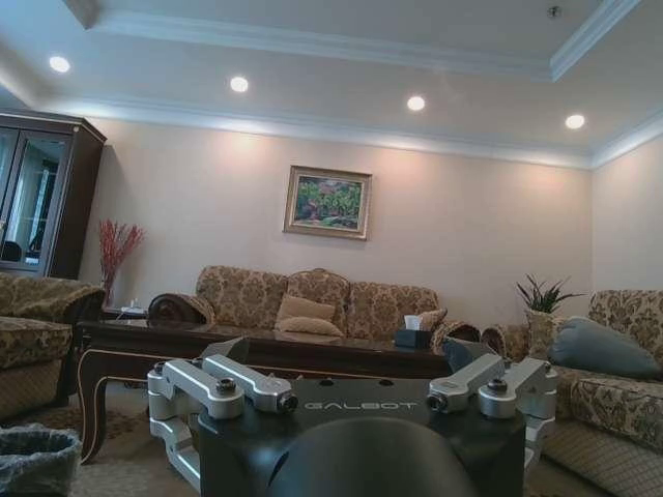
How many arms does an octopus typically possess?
An octopus typically possesses eight arms.
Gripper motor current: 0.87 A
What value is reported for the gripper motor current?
The reported gripper motor current is 0.87 A.
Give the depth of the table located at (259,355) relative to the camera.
Roughly 1.53 m from the viewpoint.
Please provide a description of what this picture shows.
The picture shows a robot's gripper in the foreground of a living room furnished with patterned sofas, a dark wooden table, a framed painting and recessed ceiling lights.
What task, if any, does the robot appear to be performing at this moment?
No manipulation task is evident, as the gripper is not visibly holding anything and simply faces a seating area.
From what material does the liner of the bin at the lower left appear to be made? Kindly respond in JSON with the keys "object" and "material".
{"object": "bin liner", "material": "plastic"}
